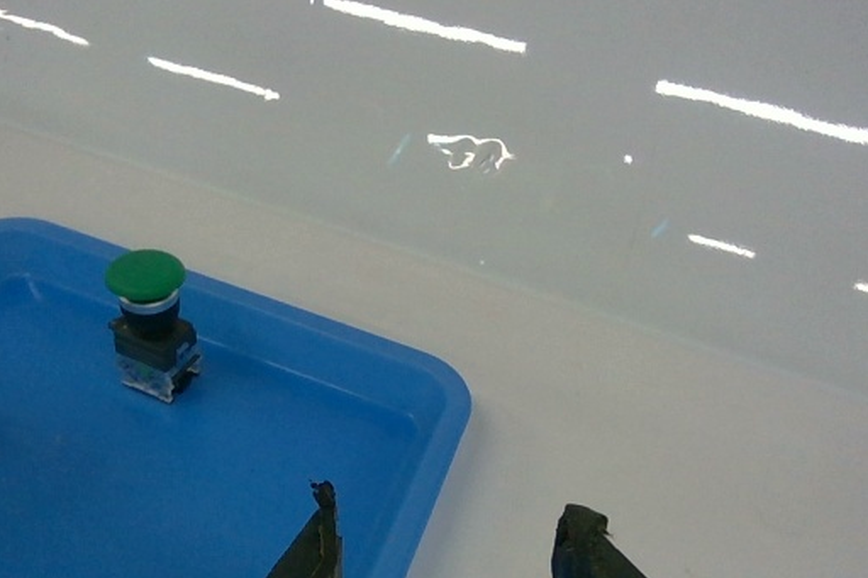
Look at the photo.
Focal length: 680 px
Q: How wide does the hand have to open to take the green button?
A) 106 millimeters
B) 63 millimeters
C) 178 millimeters
D) 37 millimeters
A: D
